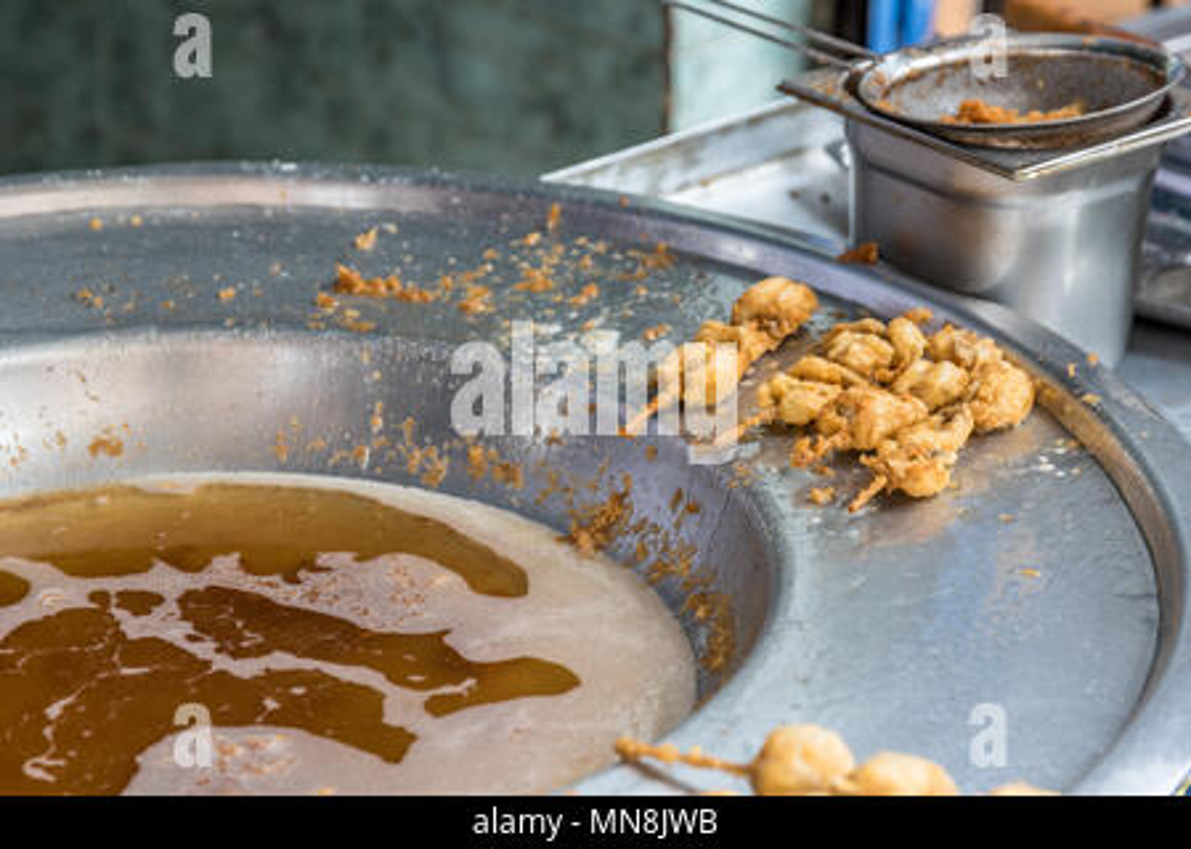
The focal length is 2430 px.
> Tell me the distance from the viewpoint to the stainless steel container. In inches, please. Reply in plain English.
Close to 45.0 inches.
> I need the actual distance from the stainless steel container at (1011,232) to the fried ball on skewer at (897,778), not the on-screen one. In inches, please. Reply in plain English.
~15.4 inches
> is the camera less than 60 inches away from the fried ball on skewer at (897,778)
yes
